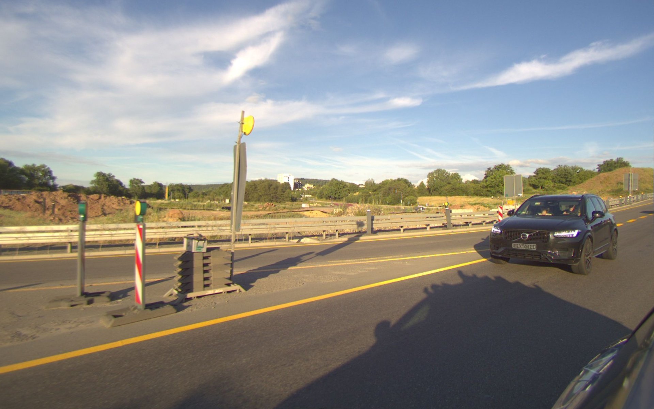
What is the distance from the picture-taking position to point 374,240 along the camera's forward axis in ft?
45.2

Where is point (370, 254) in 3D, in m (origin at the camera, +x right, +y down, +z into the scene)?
(1.44, 1.54, 10.14)

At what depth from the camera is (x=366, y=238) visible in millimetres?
14804

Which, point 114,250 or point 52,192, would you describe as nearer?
point 114,250

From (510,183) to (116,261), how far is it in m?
25.6

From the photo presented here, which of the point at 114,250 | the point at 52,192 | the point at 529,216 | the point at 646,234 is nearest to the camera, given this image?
the point at 529,216

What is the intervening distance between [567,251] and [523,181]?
2007 centimetres

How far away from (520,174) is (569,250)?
66.0 ft

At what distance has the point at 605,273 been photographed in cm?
720

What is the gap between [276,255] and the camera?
10.1 metres

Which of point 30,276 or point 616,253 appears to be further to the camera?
point 616,253

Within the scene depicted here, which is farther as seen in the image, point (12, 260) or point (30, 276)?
point (12, 260)

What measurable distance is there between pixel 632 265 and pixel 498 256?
3.02m

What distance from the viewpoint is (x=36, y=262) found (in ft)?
30.8

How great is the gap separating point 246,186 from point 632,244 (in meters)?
13.8

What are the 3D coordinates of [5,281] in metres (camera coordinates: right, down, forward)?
(-6.40, 1.56, 6.83)

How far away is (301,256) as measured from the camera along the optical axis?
978 centimetres

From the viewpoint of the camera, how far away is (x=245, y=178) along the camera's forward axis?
590cm

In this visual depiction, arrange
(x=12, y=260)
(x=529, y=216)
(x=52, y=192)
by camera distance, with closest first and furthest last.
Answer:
(x=529, y=216), (x=12, y=260), (x=52, y=192)

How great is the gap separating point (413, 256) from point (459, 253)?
160cm

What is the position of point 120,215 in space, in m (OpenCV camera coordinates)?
(-16.12, 1.14, 26.99)

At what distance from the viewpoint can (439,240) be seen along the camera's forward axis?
13.4m

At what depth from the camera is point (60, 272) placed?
7.62m
